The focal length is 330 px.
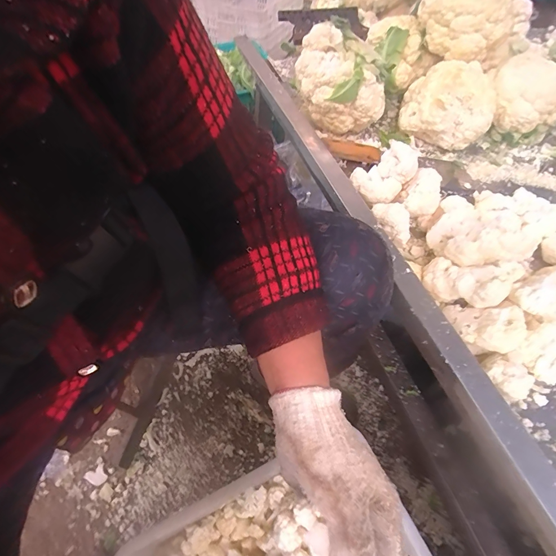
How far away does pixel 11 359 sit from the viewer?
214 millimetres

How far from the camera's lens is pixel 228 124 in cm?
26.2

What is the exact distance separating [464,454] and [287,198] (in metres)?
0.45

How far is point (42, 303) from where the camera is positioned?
0.705 feet

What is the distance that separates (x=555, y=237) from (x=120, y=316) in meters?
0.60

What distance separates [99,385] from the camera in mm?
345

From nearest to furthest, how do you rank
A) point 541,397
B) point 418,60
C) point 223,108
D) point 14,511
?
point 223,108 → point 14,511 → point 541,397 → point 418,60

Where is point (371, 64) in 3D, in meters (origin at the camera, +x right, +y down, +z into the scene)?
(0.163, -0.374, 0.582)

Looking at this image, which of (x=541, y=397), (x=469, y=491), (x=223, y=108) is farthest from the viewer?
(x=469, y=491)

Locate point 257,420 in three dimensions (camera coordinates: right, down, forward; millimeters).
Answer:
(-44, 312, 727)

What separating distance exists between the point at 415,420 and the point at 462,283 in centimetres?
24.4

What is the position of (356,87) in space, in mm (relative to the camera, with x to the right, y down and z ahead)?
(136, -329, 575)

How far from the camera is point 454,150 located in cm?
64.3

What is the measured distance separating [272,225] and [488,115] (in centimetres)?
51.7

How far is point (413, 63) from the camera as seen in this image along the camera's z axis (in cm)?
68.3

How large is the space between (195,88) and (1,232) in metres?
0.15

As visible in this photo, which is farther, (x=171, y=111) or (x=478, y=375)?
(x=478, y=375)

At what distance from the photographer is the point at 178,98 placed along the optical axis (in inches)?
8.42

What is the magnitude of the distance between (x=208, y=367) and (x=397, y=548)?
2.013ft

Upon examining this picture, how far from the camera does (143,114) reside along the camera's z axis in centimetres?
20.2

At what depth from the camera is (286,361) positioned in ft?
0.95

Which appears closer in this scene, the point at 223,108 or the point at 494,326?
the point at 223,108
